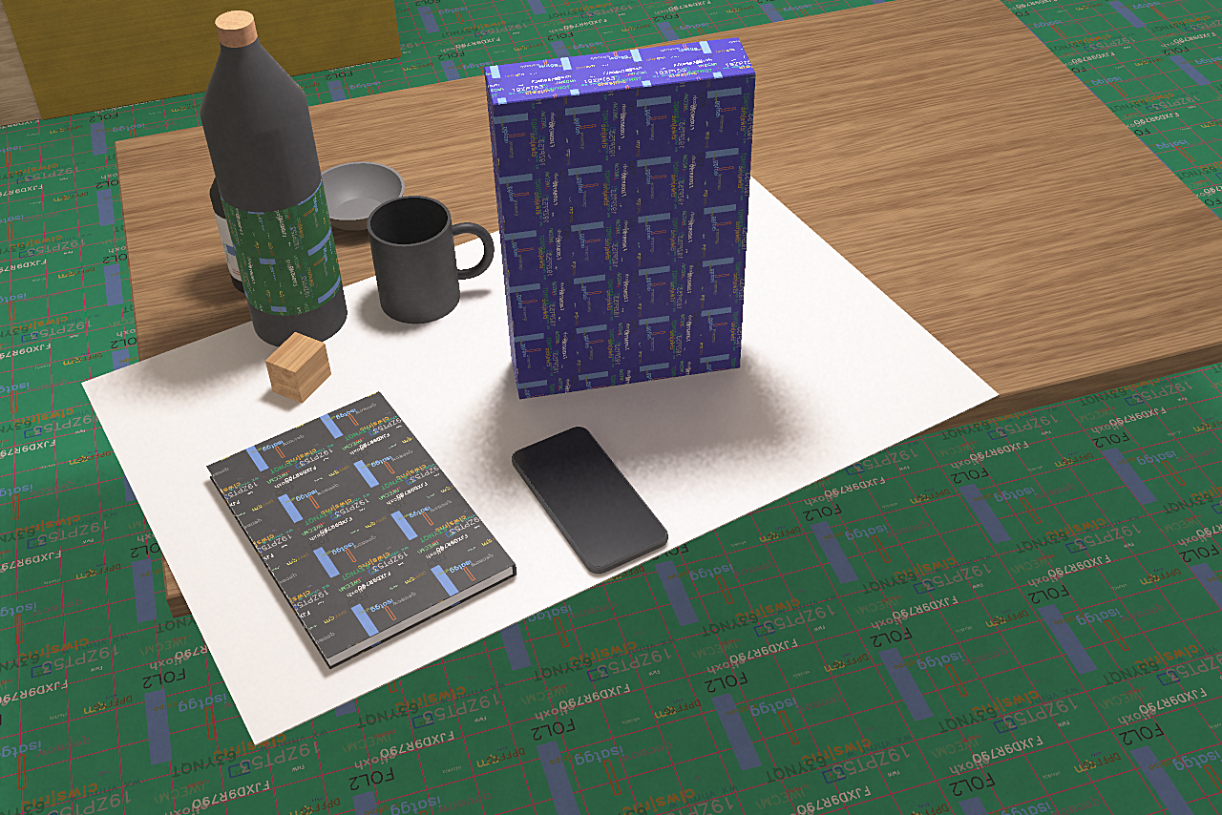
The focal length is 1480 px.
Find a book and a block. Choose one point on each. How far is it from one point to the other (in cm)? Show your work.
Book: at (359, 527), depth ≈ 118.0 cm
Block: at (298, 367), depth ≈ 128.2 cm
Gap in the image plane ≈ 14.8 cm
Depth gap = 128.2 - 118.0 = 10.2 cm
Distance = √(gap in the image plane² + depth gap²) = √(14.8² + 10.2²) = 18.0 cm
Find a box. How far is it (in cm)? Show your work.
Location: (622, 212)
Opposite edges: (500, 230), (748, 207)
Size in pixels = √((748 - 500)² + (230 - 207)²) = 249 px
True size ≈ 20.2 cm
Depth = focal length × true size / size in pixels = 1480 × 20.2 / 249 = 120.1 cm
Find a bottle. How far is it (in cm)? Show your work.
Location: (271, 189)
Opposite edges: (219, 187), (319, 167)
Size in pixels = √((319 - 219)² + (187 - 167)²) = 102 px
True size ≈ 8.5 cm
Depth = focal length × true size / size in pixels = 1480 × 8.5 / 102 = 123.3 cm
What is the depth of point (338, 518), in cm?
118.7
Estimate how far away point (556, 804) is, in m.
1.796
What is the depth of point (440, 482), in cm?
121.3
